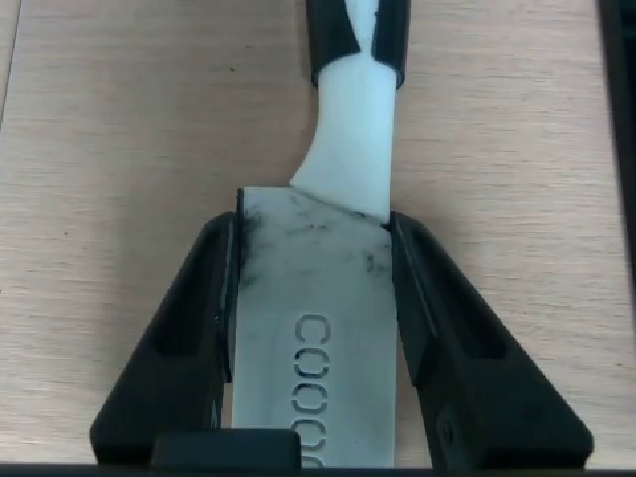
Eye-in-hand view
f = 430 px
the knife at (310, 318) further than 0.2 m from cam No
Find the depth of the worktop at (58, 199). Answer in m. 0.139 m
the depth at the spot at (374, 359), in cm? 11.5 cm
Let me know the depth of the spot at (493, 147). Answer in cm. 14.5 cm
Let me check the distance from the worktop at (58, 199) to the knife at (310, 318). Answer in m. 0.095 m
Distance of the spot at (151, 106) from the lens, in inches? 5.5 in
